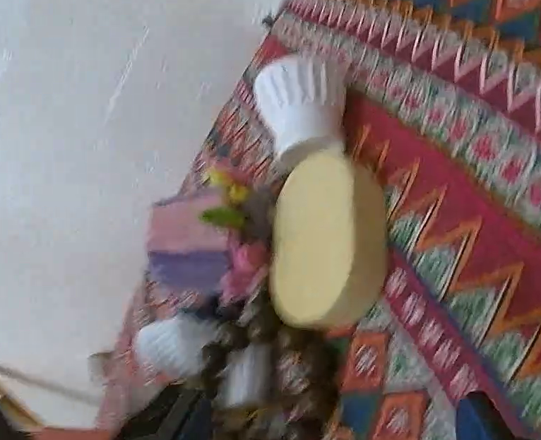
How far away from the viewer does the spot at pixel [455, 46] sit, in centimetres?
20.6

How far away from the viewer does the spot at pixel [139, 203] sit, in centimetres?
66.0

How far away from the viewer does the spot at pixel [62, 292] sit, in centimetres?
70.7

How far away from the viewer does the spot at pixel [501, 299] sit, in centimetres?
14.6

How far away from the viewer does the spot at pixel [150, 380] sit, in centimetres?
47.2

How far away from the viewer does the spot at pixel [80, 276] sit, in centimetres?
69.9

